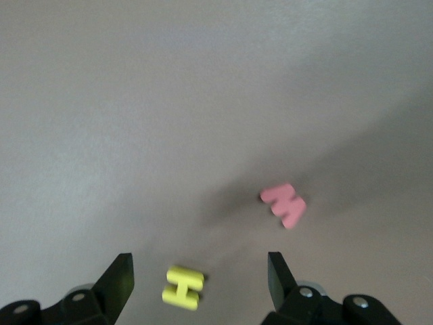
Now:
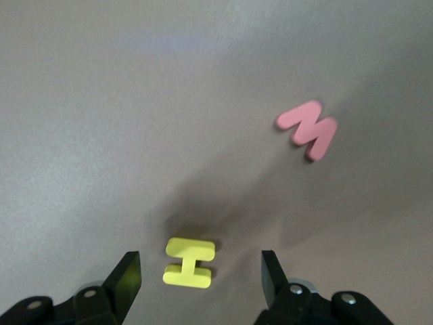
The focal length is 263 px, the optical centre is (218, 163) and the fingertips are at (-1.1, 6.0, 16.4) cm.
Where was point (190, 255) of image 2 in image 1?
[184, 280]
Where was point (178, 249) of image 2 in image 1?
[176, 276]
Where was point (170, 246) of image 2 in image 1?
[169, 272]
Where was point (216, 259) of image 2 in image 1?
[204, 287]
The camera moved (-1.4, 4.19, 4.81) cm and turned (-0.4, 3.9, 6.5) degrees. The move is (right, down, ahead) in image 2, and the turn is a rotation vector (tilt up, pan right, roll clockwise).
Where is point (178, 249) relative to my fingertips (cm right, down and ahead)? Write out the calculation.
In image 1: (176, 276)
Lens distortion: small
Corrected for the turn = (176, 276) rotated by (0.4, -3.9, -6.5) degrees = (171, 280)
Parallax in y = 280 - 249 = 31 px
Pixels from centre = 280 - 163 = 117 px
Depth = (focal length × move down - pixels from centre × move ahead) / parallax = (263 × 4.19 - 117 × 4.81) / 31 = (1101.97 - 562.77) / 31 = 539.2 / 31 = 17.4 cm
Right of the camera = (x - centre x) × depth / focal length = (178 - 218) × 17.4 / 263 = -2.6 cm
Down from the camera = (y - centre y) × depth / focal length = (249 - 163) × 17.4 / 263 = 5.7 cm
From the fingertips = (right, down, depth) - fingertips = (-2.6, 5.7, 17.4) - (-1.1, 6.0, 16.4) = (-1.5, -0.3, 1.0) cm
Would closing now pinch that exact spot? maybe
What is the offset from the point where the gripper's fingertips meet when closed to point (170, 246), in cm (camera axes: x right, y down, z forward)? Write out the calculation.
In image 1: (169, 272)
Lens distortion: small
Corrected for the turn = (169, 272) rotated by (0.4, -3.9, -6.5) degrees = (163, 277)
Parallax in y = 277 - 246 = 31 px
Pixels from centre = 277 - 163 = 114 px
Depth = (focal length × move down - pixels from centre × move ahead) / parallax = (263 × 4.19 - 114 × 4.81) / 31 = (1101.97 - 548.34) / 31 = 553.63 / 31 = 17.9 cm
Right of the camera = (x - centre x) × depth / focal length = (170 - 218) × 17.9 / 263 = -3.3 cm
Down from the camera = (y - centre y) × depth / focal length = (246 - 163) × 17.9 / 263 = 5.6 cm
From the fingertips = (right, down, depth) - fingertips = (-3.3, 5.6, 17.9) - (-1.1, 6.0, 16.4) = (-2.2, -0.4, 1.5) cm
Would closing now pinch that exact spot? maybe
